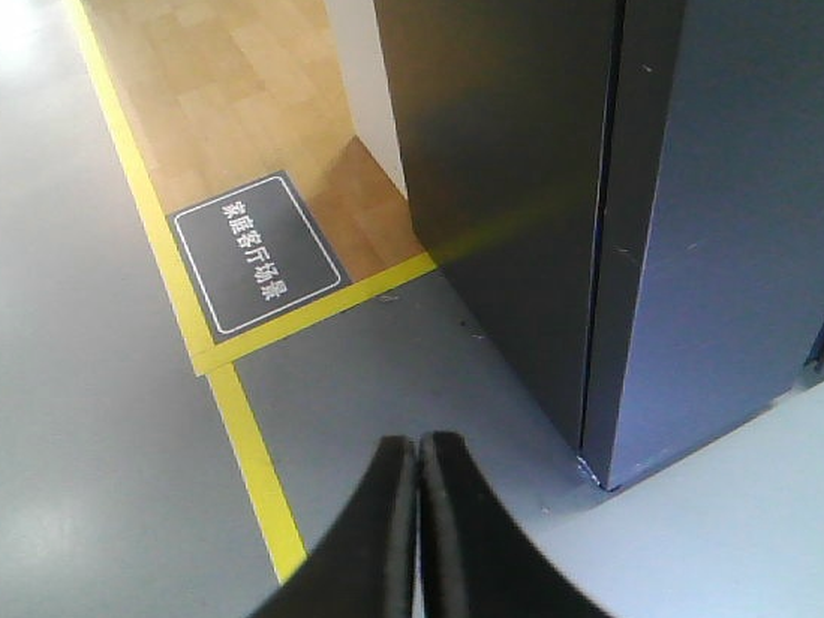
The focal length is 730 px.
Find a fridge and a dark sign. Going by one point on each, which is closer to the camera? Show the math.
Fridge: at (733, 210), depth ≈ 71.4 cm
Dark sign: at (255, 255), depth ≈ 150.7 cm
Depths: 71.4 < 150.7
Answer: fridge
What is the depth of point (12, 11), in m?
2.244
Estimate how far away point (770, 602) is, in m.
1.014
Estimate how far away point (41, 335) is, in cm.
145.8
